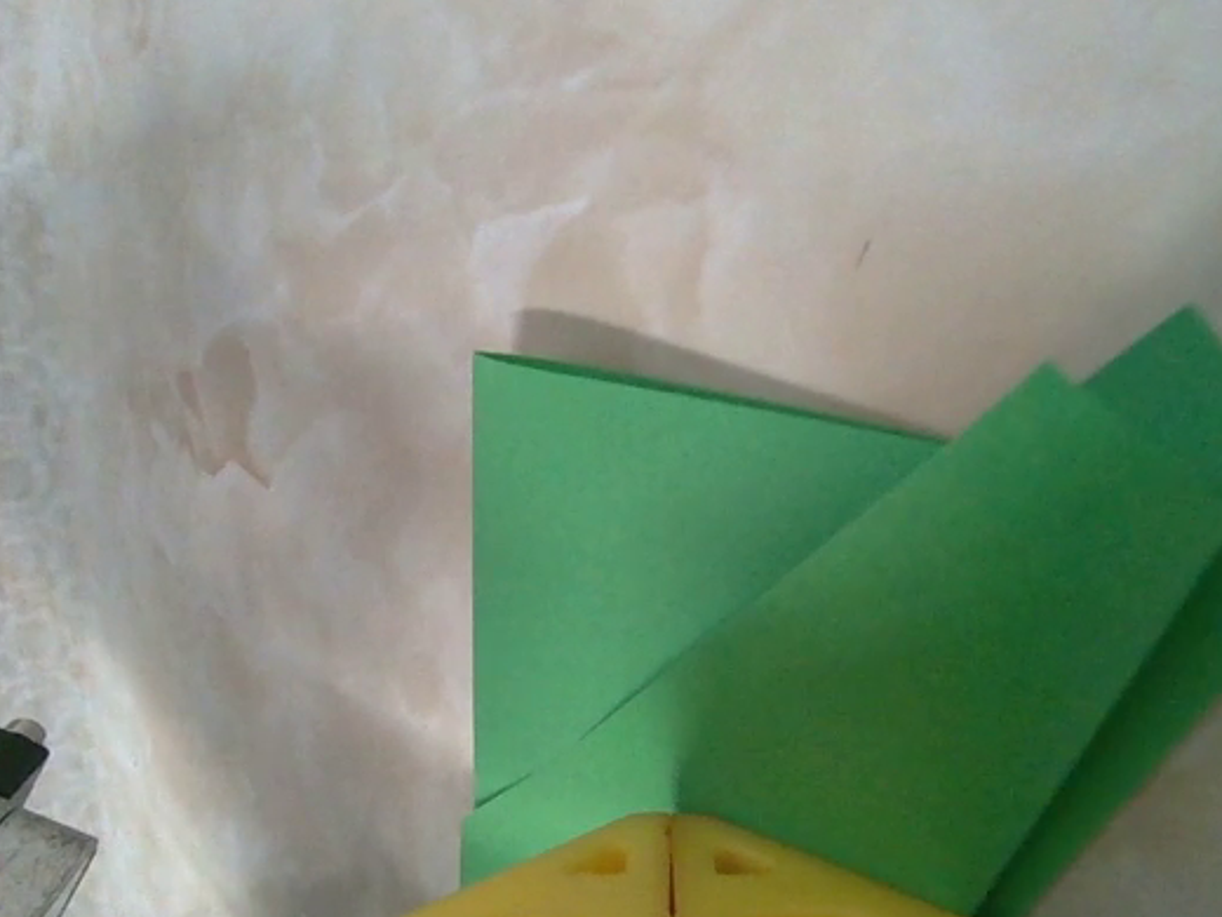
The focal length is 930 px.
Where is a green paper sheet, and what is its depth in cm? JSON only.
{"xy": [952, 645], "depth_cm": 6.6}
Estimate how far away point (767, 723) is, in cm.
7.8
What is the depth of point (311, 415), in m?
0.147
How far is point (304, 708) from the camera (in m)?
0.163
